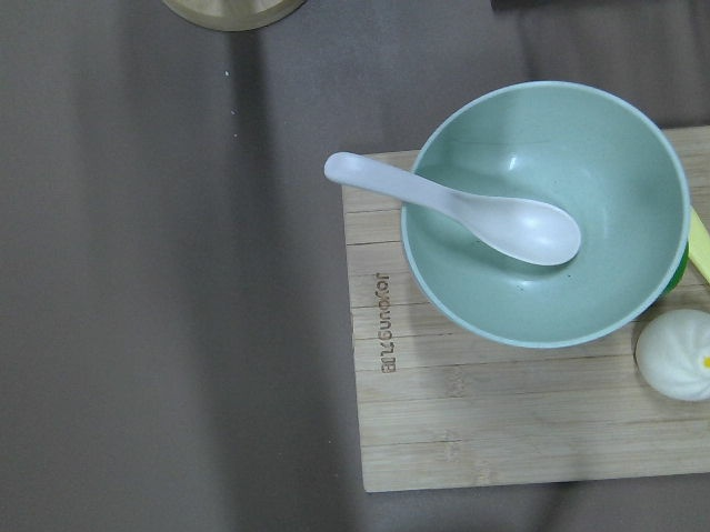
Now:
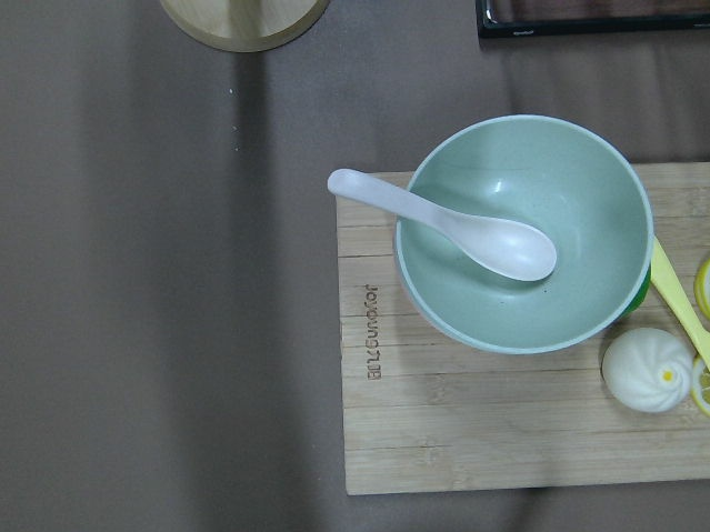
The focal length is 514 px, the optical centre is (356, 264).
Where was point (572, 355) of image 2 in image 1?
[602, 341]
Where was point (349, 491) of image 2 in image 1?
[367, 488]
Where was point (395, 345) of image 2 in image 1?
[409, 336]
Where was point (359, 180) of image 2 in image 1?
[358, 164]
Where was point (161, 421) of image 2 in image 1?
[172, 420]
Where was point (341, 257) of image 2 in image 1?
[349, 245]
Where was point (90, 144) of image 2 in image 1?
[86, 138]
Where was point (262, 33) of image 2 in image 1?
[256, 9]
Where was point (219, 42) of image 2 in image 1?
[211, 22]
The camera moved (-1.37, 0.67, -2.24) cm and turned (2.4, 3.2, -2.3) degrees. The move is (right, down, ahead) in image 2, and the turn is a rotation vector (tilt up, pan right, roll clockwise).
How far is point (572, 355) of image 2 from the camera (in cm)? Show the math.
Match in image 1: (602, 341)
Lens distortion: small
Without the rotation = (602, 341) rotated by (-2.4, -3.2, 2.3) degrees = (566, 370)
Parallax in y = 370 - 355 = 15 px
Pixels from centre = 370 - 264 = 106 px
Depth = (focal length * move down - pixels from centre * move ahead) / parallax = (514 * 0.67 - 106 * (-2.24)) / 15 = (344.38 - (-237.44)) / 15 = 581.82 / 15 = 38.8 cm
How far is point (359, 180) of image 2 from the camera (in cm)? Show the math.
Match in image 1: (358, 164)
Lens distortion: small
Without the rotation = (358, 164) rotated by (-2.4, -3.2, 2.3) degrees = (333, 186)
Parallax in x = 333 - 359 = -26 px
Pixels from centre = 333 - 356 = -23 px
Depth = (focal length * move right - pixels from centre * move ahead) / parallax = (514 * (-1.37) - (-23) * (-2.24)) / (-26) = (-704.18 - 51.52) / (-26) = -755.7 / (-26) = 29.1 cm
